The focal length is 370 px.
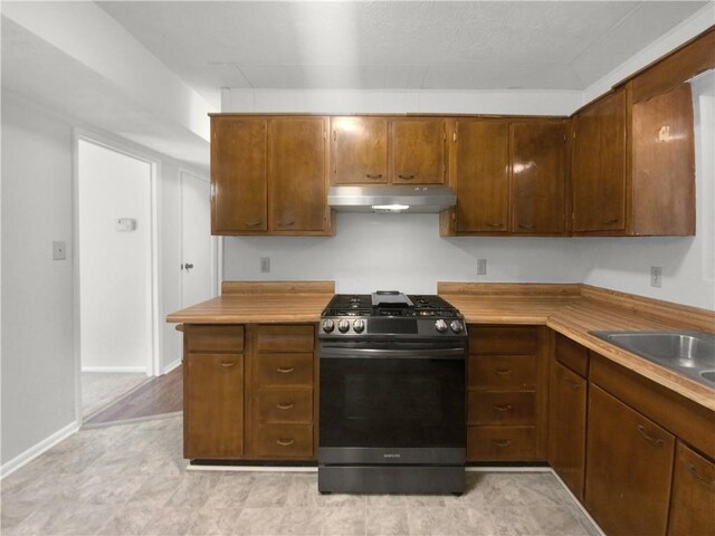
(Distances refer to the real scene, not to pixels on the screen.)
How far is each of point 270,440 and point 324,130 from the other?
2.02m

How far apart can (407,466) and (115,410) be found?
244cm

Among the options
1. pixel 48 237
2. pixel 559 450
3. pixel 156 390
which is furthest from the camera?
pixel 156 390

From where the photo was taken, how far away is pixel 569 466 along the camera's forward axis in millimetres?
1991

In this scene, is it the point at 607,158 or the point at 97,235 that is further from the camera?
the point at 97,235

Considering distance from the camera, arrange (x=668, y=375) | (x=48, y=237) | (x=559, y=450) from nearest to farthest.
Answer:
1. (x=668, y=375)
2. (x=559, y=450)
3. (x=48, y=237)

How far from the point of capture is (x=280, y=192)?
2.57m

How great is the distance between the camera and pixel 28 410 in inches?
92.0

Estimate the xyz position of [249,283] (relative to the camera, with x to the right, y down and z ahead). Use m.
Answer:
(-0.83, 0.12, 2.88)

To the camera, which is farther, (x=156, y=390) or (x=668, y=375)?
(x=156, y=390)

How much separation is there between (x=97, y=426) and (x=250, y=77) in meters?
2.81

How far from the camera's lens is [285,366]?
2199 millimetres

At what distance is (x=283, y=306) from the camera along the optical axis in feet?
7.91

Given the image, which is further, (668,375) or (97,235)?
(97,235)

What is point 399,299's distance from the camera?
95.3 inches

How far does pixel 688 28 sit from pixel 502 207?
1.29 metres

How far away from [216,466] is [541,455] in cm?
197

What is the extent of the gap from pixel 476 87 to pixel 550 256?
1416mm

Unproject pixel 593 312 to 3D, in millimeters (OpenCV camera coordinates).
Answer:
(1460, 273, 2305)

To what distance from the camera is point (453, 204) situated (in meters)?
2.35

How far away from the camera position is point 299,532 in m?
1.79

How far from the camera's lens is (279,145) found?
256cm

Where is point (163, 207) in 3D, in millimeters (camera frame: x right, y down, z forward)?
(-1943, -610, 3738)
